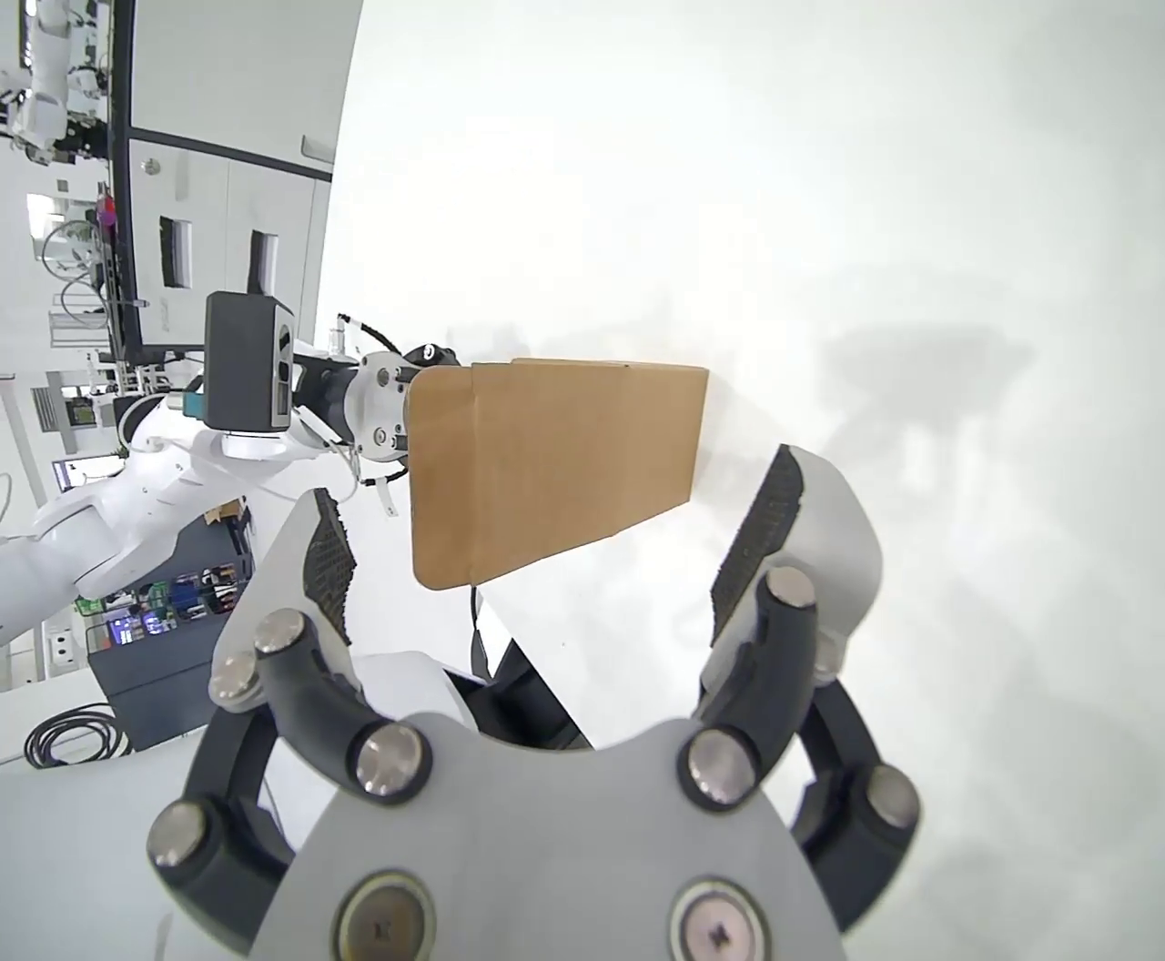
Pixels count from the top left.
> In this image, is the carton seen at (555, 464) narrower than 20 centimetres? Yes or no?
Yes
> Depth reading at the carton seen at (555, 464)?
17.8 centimetres
